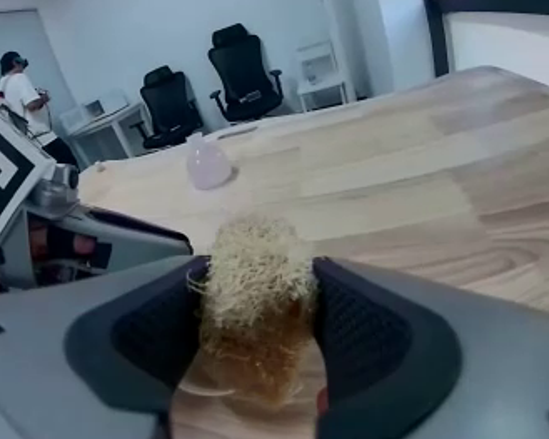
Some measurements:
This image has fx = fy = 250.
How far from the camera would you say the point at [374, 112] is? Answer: 459 mm
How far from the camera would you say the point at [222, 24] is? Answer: 1833 mm
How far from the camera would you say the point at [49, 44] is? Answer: 1872 mm
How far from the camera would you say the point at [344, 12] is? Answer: 1506 mm
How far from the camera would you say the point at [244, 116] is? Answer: 1938 mm
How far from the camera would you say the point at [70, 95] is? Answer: 2318 mm
